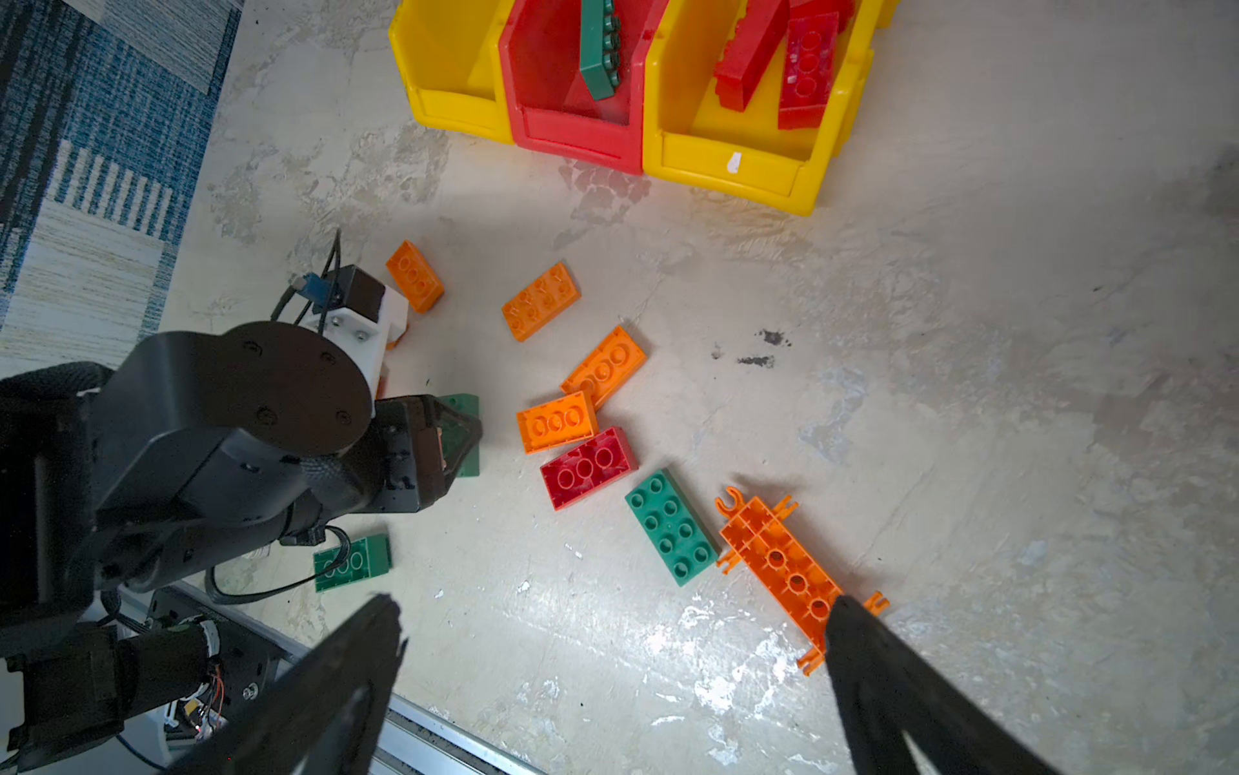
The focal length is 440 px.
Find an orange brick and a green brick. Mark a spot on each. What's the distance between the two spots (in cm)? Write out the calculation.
Orange brick: at (548, 297), depth ≈ 35.1 cm
Green brick: at (668, 520), depth ≈ 28.5 cm
Offset across the image ≈ 17.2 cm
Depth offset = 35.1 − 28.5 = 6.6 cm
Total distance = √(offset across the image² + depth offset²) = √(17.2² + 6.6²) = 18.4 cm
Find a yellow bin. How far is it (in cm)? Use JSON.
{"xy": [720, 149], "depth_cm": 28.0}
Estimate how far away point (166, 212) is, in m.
0.608
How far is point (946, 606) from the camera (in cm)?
24.4
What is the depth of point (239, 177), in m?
0.547
